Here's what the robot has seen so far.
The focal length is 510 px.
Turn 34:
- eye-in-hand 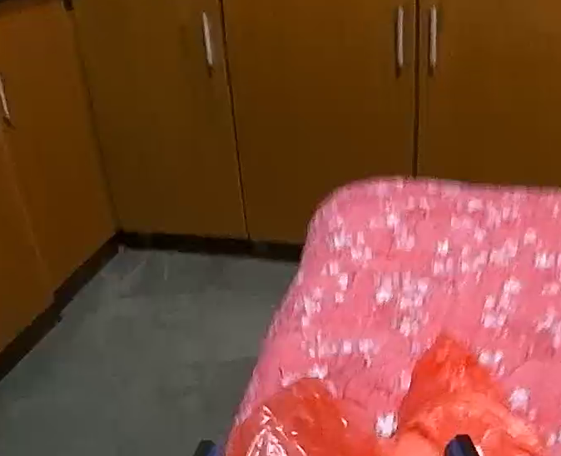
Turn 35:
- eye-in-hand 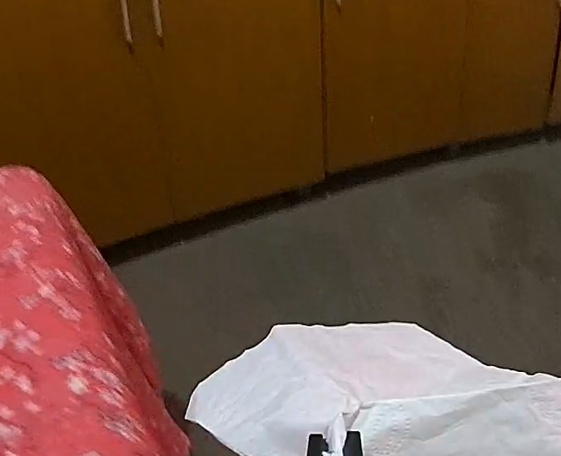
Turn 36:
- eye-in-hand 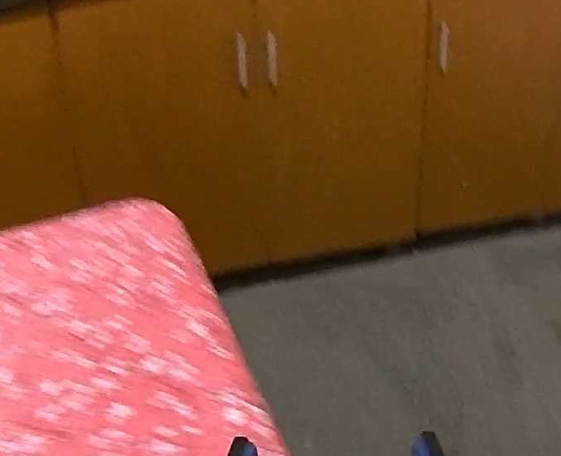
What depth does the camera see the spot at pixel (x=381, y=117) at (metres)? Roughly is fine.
about 1.10 m
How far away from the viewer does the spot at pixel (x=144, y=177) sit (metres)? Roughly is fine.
about 1.03 m
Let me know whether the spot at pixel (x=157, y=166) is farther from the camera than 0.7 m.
yes
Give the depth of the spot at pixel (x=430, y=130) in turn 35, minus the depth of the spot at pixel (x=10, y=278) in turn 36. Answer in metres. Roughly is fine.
0.93 m
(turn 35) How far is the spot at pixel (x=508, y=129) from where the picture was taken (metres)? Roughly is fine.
about 1.43 m
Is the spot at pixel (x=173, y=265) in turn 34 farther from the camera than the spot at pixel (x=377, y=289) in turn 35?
yes
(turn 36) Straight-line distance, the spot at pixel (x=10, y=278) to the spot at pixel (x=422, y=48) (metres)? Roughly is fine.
about 0.95 m
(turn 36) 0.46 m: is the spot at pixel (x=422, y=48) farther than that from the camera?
yes
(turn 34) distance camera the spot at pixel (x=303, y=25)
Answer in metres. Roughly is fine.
about 0.92 m
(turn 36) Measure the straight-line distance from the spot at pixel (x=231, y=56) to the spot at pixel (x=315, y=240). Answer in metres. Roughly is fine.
about 0.47 m
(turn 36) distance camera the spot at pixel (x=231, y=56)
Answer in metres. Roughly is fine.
about 0.97 m
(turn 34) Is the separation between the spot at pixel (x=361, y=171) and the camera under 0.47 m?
no
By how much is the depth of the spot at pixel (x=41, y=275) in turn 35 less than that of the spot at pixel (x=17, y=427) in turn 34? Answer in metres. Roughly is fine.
0.60 m
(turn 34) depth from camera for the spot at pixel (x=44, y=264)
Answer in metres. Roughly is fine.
about 1.09 m
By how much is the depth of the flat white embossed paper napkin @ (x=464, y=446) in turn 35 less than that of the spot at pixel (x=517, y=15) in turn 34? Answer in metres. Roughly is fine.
0.65 m
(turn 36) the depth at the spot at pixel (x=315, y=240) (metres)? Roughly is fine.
about 1.20 m
